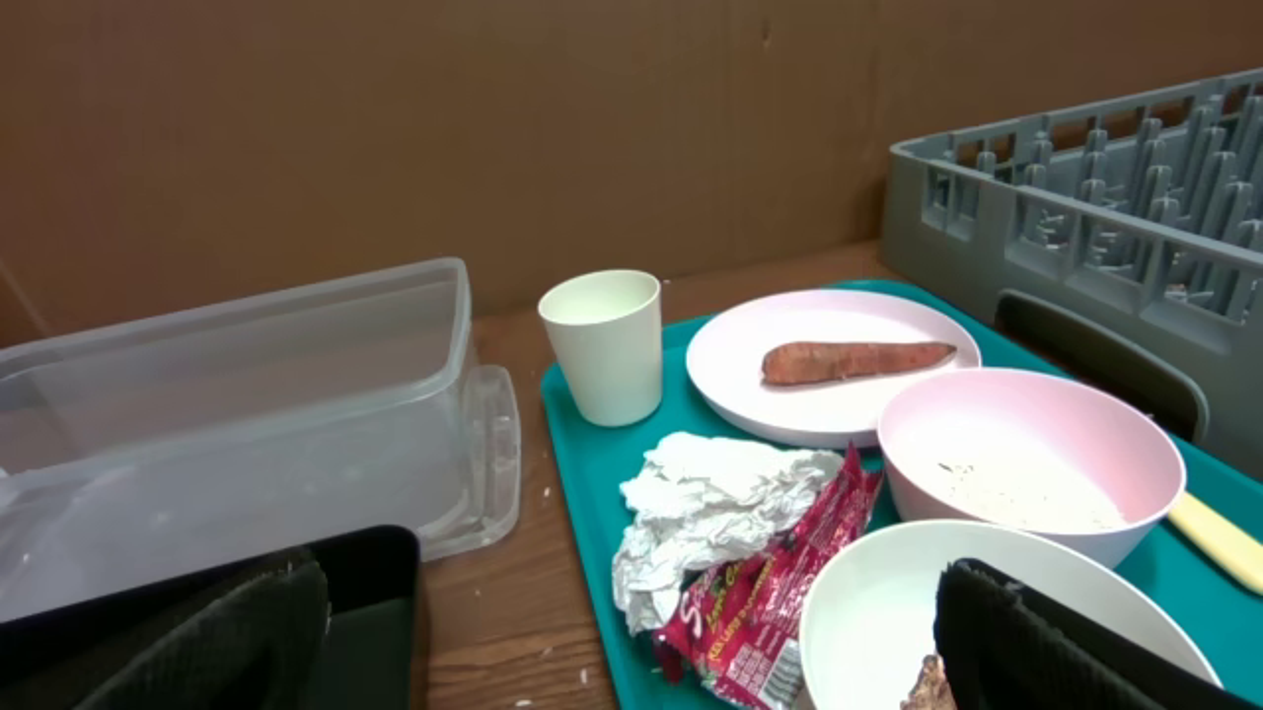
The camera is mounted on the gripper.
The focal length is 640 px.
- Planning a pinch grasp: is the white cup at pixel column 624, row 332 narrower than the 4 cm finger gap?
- no
